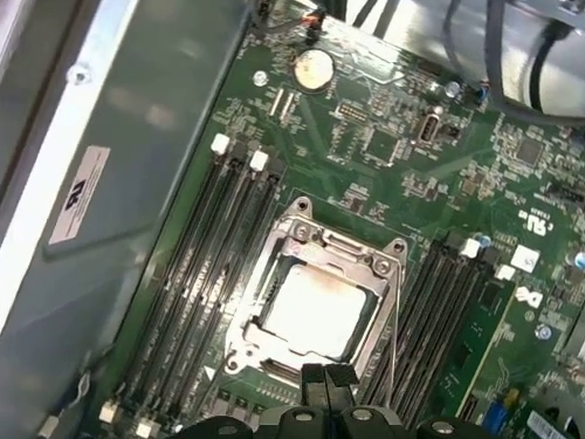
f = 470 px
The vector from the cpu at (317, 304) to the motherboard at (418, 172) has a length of 8.9 cm.
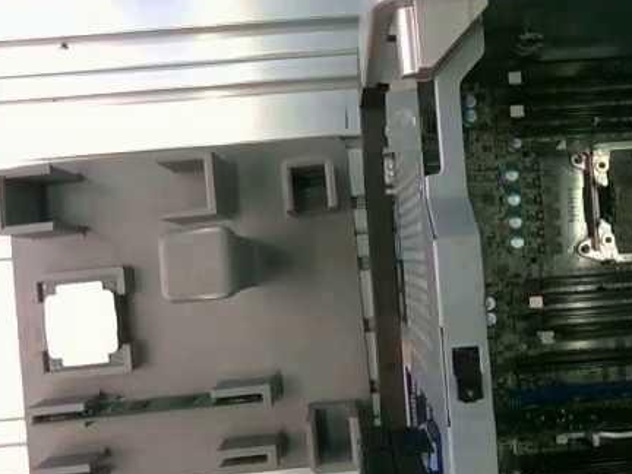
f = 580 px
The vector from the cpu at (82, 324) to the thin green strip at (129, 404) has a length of 5.7 cm.
